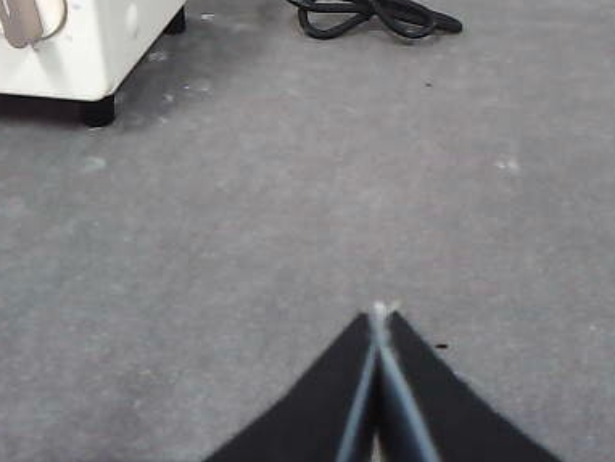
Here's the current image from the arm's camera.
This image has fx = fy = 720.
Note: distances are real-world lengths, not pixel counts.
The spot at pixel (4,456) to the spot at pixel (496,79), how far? 0.383 m.
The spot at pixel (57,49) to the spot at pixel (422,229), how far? 0.204 m.
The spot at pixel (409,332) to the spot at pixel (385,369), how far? 0.011 m.
